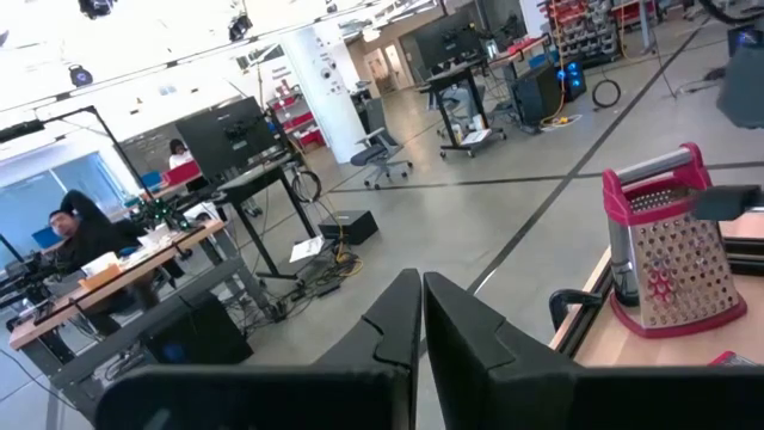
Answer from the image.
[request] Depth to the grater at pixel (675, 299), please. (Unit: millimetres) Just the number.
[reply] 517
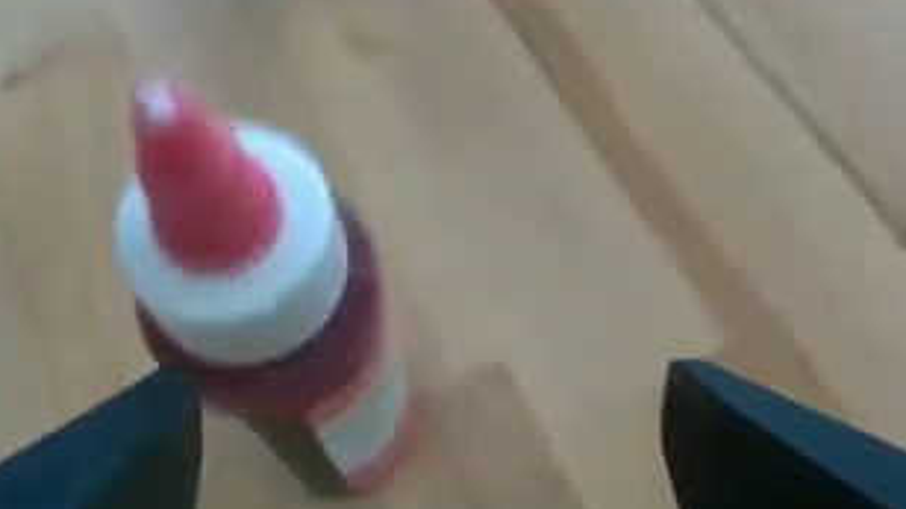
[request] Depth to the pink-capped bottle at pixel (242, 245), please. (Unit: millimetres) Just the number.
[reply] 109
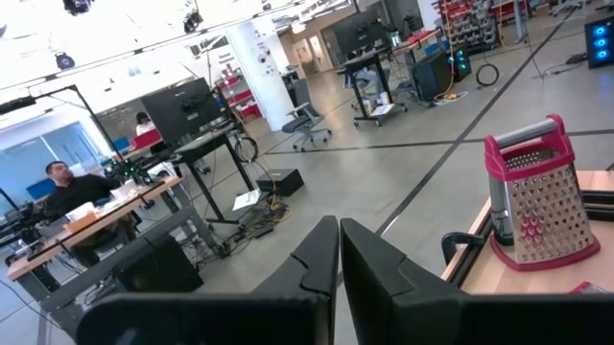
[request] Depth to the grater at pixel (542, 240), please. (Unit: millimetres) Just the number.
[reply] 518
